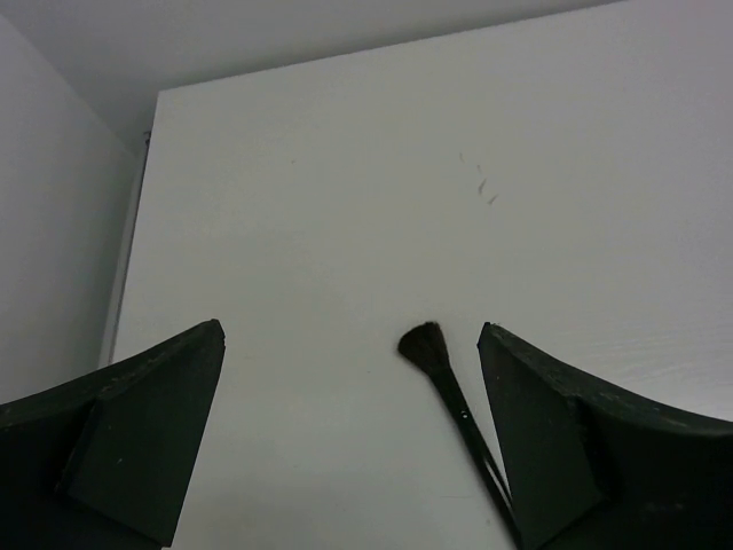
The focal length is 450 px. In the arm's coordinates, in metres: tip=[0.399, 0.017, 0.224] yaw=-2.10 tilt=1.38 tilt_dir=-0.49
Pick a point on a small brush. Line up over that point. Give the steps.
Small brush: at (420, 346)
Spot straight below the gripper: (407, 437)
Error right in the image ≈ 0.014 m
Error up in the image ≈ 0.065 m
Image right, in the arm's axes = (cos(yaw), sin(yaw)) = (cos(-2.10), sin(-2.10)) = (-0.505, -0.863)
Image up, in the arm's axes = (-sin(yaw), cos(yaw)) = (0.863, -0.505)
Move = error right × image right + error up × image up = 0.014 × (-0.505, -0.863) + 0.065 × (0.863, -0.505) = (0.049, -0.045) m
New position = tip + move = (0.399, 0.017) + (0.049, -0.045) = (0.448, -0.028) m
Length of the move = √(0.049² + (-0.045)²) = 0.067 m
Already lined up (within 0.02 m)? 0.067 ≥ 0.02, so no
